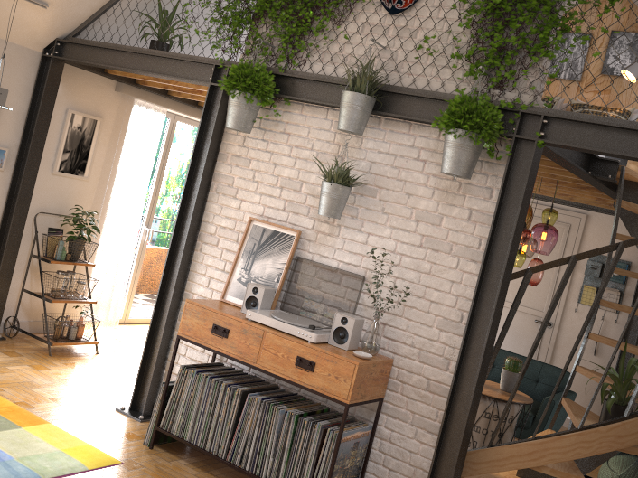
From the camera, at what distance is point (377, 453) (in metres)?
4.73

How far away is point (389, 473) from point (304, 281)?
1252 millimetres

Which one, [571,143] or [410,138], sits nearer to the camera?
[571,143]

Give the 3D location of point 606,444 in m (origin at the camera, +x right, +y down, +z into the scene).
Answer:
(1.53, 1.09, 4.31)

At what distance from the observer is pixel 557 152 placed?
4.64m

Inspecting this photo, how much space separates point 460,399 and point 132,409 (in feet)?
7.92

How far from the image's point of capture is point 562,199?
27.9ft

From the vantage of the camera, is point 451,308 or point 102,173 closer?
point 451,308

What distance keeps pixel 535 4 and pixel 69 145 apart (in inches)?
168

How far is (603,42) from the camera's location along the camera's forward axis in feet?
29.1

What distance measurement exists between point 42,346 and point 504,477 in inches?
156

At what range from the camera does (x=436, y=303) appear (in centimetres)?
462

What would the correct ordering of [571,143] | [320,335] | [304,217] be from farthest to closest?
[304,217], [320,335], [571,143]

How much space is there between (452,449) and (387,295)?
36.9 inches

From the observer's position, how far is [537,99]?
174 inches

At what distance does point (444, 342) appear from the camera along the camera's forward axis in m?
4.57

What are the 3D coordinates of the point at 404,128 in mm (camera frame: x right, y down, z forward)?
(516, -666, 4814)

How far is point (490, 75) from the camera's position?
452 centimetres

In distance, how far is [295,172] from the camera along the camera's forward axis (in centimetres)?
519

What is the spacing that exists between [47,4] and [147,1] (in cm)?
79

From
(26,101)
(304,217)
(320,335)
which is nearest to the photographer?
(320,335)

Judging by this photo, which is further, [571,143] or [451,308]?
[451,308]

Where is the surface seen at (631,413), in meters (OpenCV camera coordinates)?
(1.69, 0.94, 4.39)
